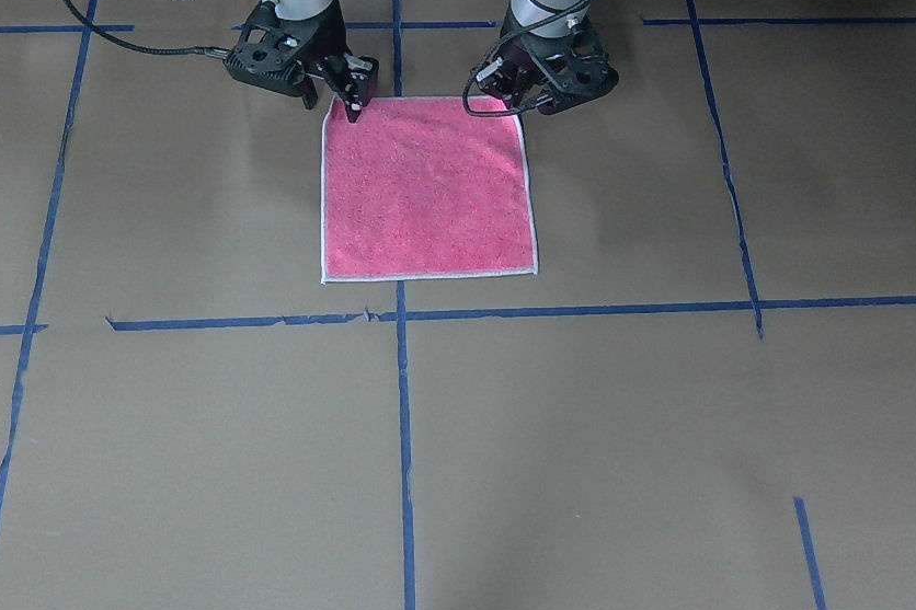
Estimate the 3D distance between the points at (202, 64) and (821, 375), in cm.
82.1
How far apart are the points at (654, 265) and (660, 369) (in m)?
0.124
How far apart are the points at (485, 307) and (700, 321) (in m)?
0.241
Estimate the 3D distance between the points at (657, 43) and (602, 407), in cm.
49.5
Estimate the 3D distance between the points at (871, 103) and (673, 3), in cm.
28.6
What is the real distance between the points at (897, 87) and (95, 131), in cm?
102.4
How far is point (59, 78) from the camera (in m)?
0.938
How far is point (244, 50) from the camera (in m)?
0.739
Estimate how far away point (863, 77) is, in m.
1.000
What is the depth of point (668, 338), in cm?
83.9
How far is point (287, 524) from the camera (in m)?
0.747
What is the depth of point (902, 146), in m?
0.959
